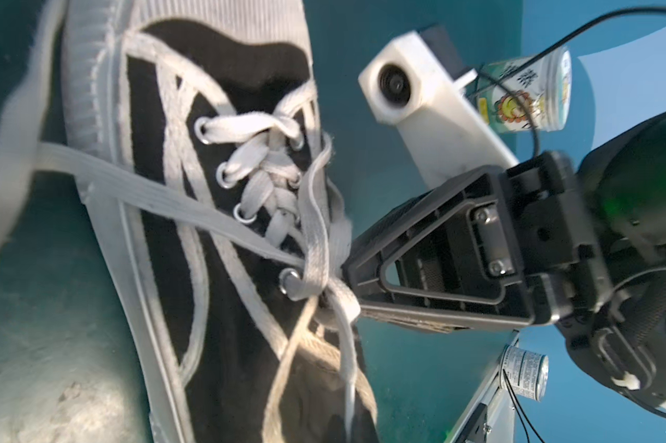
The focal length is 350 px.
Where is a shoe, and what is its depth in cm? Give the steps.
Pixel: (195, 155)
Opposite edges: (17, 88), (361, 369)
Size in pixels = √((361 - 17)² + (369 - 88)²) = 444 px
Real size ≈ 13.7 cm
Depth = focal length × real size / size in pixels = 350 × 13.7 / 444 = 10.8 cm
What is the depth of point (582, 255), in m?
0.144
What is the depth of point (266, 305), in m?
0.115
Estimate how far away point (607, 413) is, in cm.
61.7
